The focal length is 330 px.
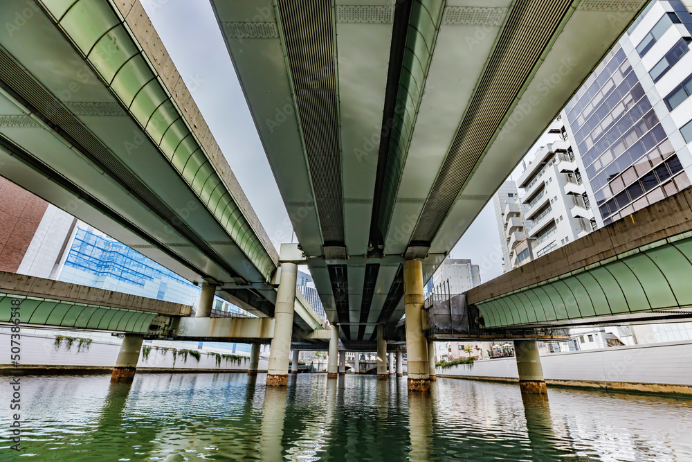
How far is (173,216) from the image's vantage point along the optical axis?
16859mm

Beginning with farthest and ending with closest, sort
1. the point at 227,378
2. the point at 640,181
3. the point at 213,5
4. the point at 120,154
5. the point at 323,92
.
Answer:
the point at 227,378 > the point at 640,181 > the point at 120,154 > the point at 323,92 > the point at 213,5

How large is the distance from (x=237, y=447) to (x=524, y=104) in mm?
11806

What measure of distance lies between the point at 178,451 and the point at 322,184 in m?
10.8

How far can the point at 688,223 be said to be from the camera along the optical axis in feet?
26.8

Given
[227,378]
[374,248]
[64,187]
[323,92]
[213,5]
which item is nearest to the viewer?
[213,5]

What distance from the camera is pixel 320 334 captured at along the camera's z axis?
51.0 metres

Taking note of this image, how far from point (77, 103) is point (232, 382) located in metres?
29.5

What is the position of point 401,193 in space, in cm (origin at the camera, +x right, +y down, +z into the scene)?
(252, -171, 1500)

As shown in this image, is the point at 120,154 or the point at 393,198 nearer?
the point at 120,154

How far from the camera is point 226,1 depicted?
7.47 meters

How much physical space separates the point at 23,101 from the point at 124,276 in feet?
176

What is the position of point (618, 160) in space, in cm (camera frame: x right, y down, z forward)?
(2587, -671, 3111)

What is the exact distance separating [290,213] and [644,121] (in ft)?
103

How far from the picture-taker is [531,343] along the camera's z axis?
22672 millimetres

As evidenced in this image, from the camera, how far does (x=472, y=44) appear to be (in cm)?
822

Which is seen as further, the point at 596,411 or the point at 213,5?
the point at 596,411

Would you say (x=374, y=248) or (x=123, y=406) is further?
(x=374, y=248)

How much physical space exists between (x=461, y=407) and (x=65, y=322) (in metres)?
23.9

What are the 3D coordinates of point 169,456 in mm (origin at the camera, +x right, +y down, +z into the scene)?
(-3130, 3981, 5797)

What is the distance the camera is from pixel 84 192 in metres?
14.7

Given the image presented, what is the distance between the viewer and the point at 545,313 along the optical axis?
14.5m

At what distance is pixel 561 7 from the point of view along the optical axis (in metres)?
7.35
